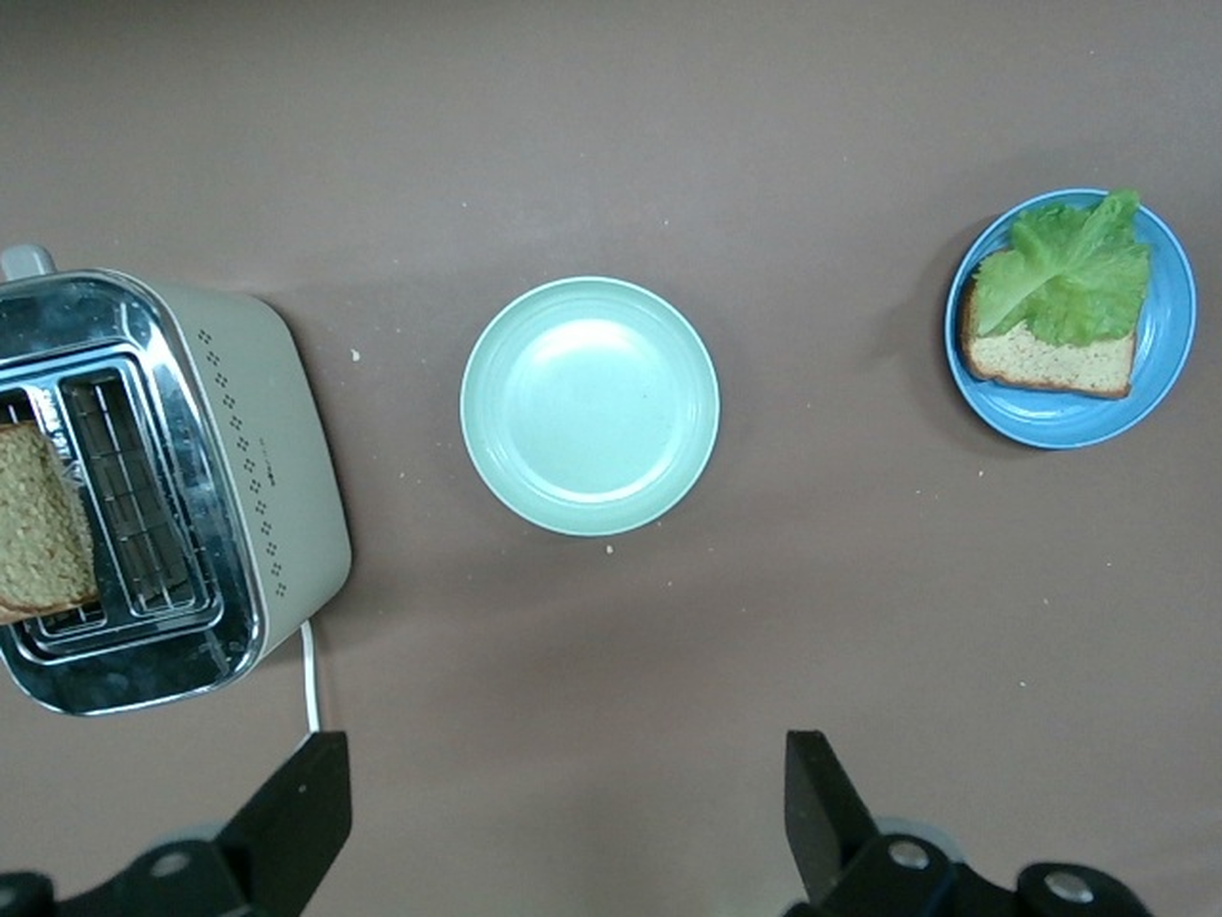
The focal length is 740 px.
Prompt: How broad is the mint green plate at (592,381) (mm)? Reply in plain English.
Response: The real width of the mint green plate at (592,381) is roughly 198 mm.

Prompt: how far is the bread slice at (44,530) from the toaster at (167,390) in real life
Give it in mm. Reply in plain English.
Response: The straight-line distance between the toaster at (167,390) and the bread slice at (44,530) is 105 mm.

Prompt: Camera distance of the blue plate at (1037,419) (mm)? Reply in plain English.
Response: The camera's distance to the blue plate at (1037,419) comes out to 589 mm.

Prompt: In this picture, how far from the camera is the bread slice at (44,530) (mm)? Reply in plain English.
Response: The bread slice at (44,530) is at a depth of 409 mm.

